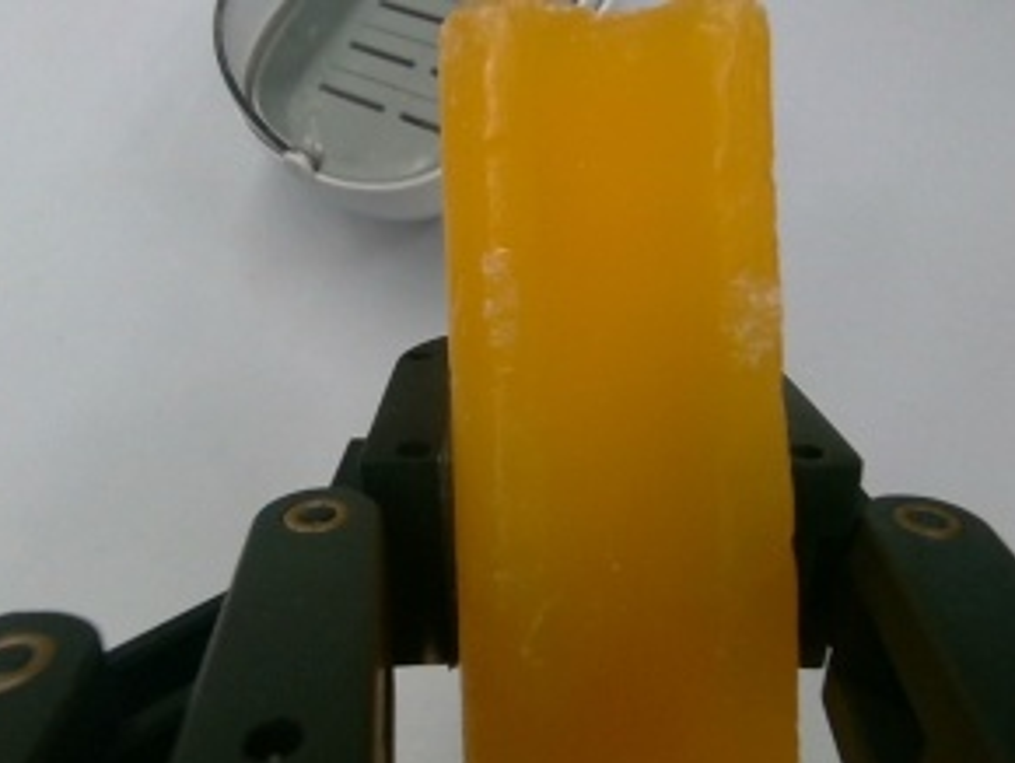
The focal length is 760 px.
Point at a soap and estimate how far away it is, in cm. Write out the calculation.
Position in the image: (614, 281)
Edges: (454, 426), (783, 413)
Apparent size = √((783 - 454)² + (426 - 413)²) = 329 px
Physical size ≈ 3.3 cm
Distance = focal length · physical size / apparent size = 760 · 3.3 / 329 = 7.6 cm
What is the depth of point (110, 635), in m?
0.224
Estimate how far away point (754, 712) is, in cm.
7.6
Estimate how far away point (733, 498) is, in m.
0.076
